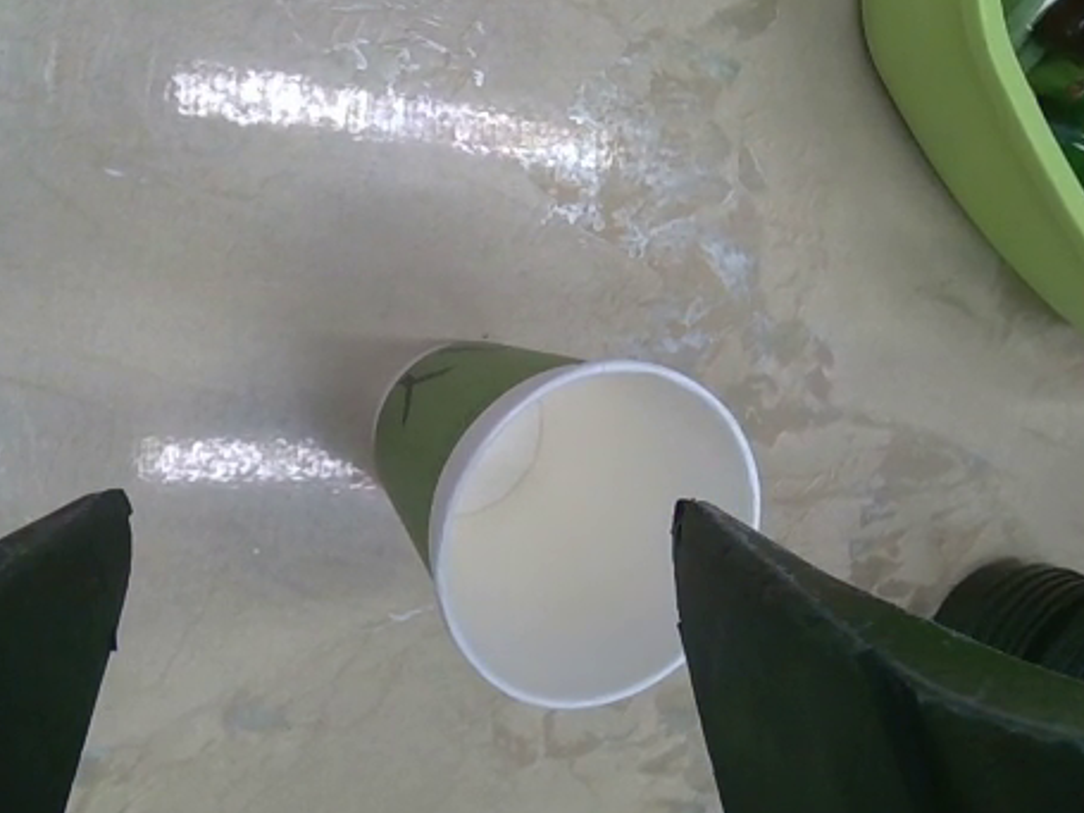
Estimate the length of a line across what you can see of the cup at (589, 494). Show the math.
True span ≈ 8.6 cm
Opposite edges: (429, 570), (738, 426)
Span in the image = √((738 − 429)² + (570 − 426)²) = 341 px
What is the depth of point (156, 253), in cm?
28.4
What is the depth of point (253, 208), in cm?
29.1
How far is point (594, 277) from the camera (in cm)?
33.4
